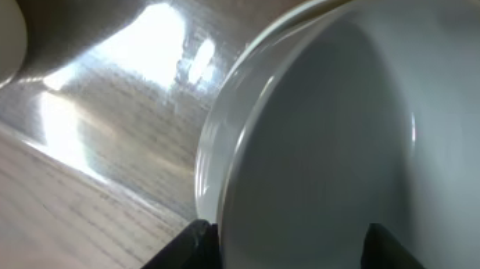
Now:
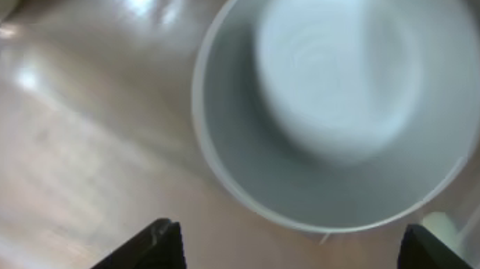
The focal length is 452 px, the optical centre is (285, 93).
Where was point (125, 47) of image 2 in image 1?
[153, 103]
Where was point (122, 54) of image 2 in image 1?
[150, 111]
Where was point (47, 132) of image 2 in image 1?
[78, 199]
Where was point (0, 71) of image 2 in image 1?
[21, 137]
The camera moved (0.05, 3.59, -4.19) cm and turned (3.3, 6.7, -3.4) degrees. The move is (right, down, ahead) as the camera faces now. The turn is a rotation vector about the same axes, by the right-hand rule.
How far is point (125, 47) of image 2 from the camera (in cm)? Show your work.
Match in image 1: (153, 103)
Lens distortion: small
Without the rotation = (153, 103) rotated by (-3.3, -6.7, 3.4) degrees = (92, 120)
Disparity in y = 120 − 47 = 73 px
Pixels from centre = 120 − 93 = 27 px
Depth = (focal length × move down − pixels from centre × move ahead) ÷ disparity = (452 × 3.59 − 27 × (-4.19)) ÷ 73 = (1622.68 − (-113.13)) ÷ 73 = 1735.81 ÷ 73 = 23.8 cm
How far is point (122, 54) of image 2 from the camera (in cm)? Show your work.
Match in image 1: (150, 111)
Lens distortion: small
Without the rotation = (150, 111) rotated by (-3.3, -6.7, 3.4) degrees = (88, 128)
Disparity in y = 128 − 54 = 74 px
Pixels from centre = 128 − 93 = 35 px
Depth = (focal length × move down − pixels from centre × move ahead) ÷ disparity = (452 × 3.59 − 35 × (-4.19)) ÷ 74 = (1622.68 − (-146.65)) ÷ 74 = 1769.33 ÷ 74 = 23.9 cm
